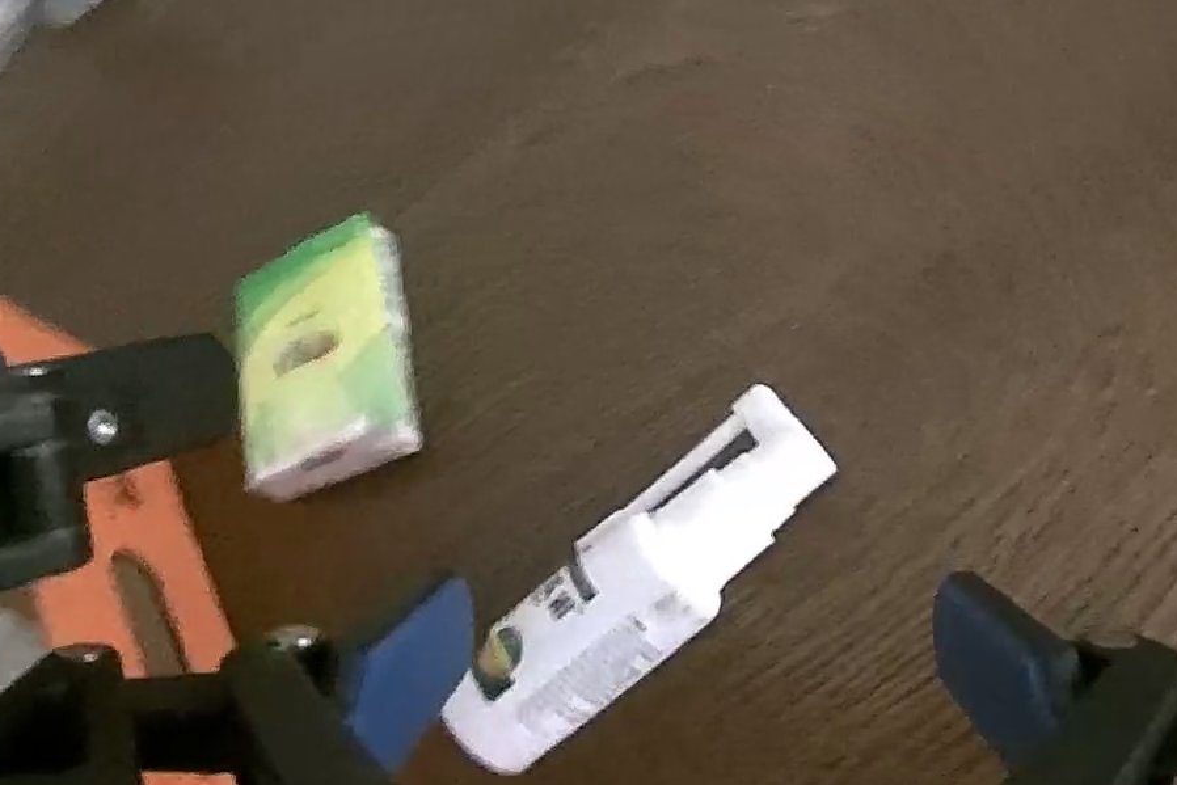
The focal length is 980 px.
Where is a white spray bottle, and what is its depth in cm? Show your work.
Location: (641, 579)
Opposite edges: (459, 746), (810, 433)
Span in the image = √((810 - 459)² + (746 - 433)²) = 470 px
Real span ≈ 9.8 cm
Distance from the camera = focal length · real span / span in the image = 980 · 9.8 / 470 = 20.4 cm
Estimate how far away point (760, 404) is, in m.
0.204
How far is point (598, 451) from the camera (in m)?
0.231
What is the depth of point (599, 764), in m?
0.206
